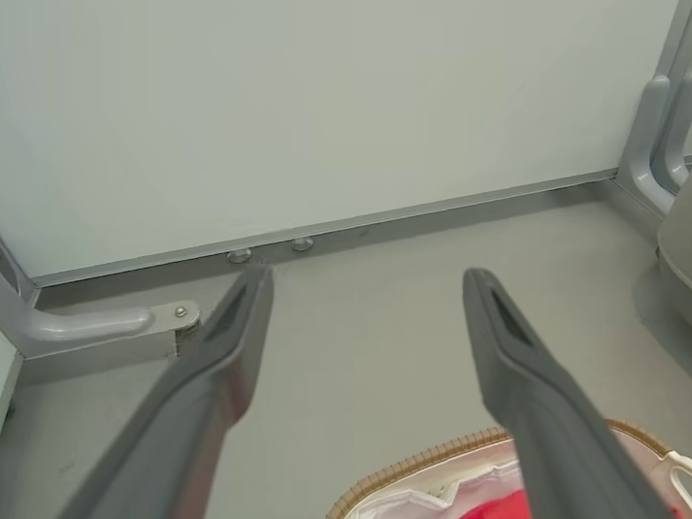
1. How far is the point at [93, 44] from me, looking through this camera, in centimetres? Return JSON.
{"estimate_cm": 48.7}
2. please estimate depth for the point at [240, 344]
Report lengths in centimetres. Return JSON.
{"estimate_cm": 8.3}
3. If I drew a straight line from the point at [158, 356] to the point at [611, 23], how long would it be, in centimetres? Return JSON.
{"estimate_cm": 75.5}
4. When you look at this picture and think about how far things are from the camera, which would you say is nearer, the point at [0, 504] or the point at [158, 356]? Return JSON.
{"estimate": "point at [0, 504]"}
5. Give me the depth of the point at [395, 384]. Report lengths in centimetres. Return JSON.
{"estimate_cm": 58.8}
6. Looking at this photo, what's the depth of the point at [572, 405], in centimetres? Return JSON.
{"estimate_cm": 6.8}
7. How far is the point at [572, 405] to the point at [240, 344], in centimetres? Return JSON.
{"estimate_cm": 5.4}
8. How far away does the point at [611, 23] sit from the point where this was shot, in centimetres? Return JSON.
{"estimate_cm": 61.5}
